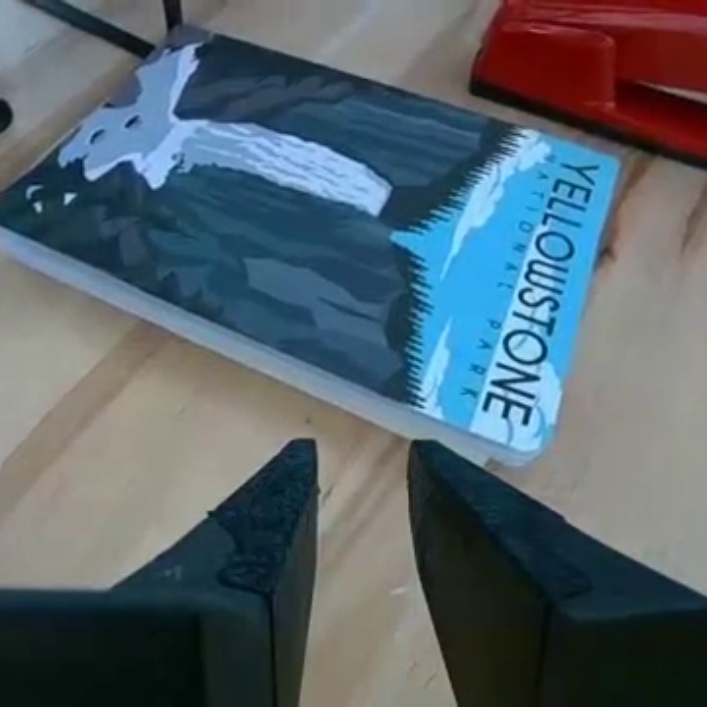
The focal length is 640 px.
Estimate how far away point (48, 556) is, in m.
0.208
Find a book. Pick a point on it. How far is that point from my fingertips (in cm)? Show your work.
Where the fingertips would meet: pixel (345, 469), depth ≈ 11.0 cm
Book: pixel (334, 224), depth ≈ 24.6 cm
Forward = object depth - fingertip depth = 24.6 - 11.0 = 13.6 cm
Right of the fingertips ≈ 0.9 cm
Down from the fingertips ≈ -7.1 cm
Straight-line distance = √(forward² + right² + down²) = √(13.6² + 0.9² + (-7.1)²) = 15.4 cm
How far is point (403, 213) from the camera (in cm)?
25.2
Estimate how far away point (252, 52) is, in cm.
30.0
